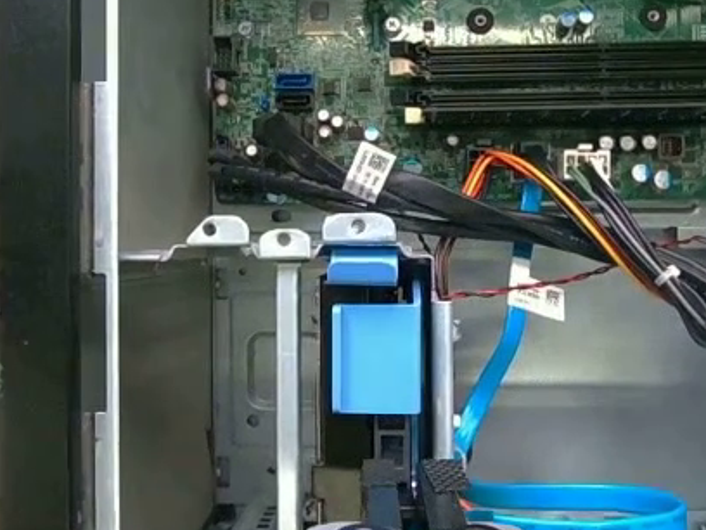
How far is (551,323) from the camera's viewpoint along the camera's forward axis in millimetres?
319

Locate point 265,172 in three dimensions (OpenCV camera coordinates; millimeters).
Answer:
(-33, -35, 259)

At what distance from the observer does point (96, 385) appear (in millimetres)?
161

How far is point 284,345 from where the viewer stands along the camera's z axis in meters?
0.17

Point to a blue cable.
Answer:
(577, 504)

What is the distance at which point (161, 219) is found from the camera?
240mm

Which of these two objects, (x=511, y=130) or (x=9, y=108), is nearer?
(x=9, y=108)

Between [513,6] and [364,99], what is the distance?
0.08 metres

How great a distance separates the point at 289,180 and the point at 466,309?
112mm

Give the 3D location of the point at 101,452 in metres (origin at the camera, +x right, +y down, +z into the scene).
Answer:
(-0.058, 0.044, 0.162)

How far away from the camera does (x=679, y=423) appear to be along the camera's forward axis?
31.5 centimetres

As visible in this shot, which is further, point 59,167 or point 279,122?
point 279,122

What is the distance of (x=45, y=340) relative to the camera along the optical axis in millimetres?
155

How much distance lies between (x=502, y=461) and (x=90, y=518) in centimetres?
20.9

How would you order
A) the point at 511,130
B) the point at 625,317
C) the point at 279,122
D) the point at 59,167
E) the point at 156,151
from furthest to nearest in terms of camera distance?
the point at 625,317 → the point at 511,130 → the point at 279,122 → the point at 156,151 → the point at 59,167

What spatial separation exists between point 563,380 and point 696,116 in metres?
0.13

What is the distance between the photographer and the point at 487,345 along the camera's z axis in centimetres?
31.7

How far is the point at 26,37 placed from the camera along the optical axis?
0.15m
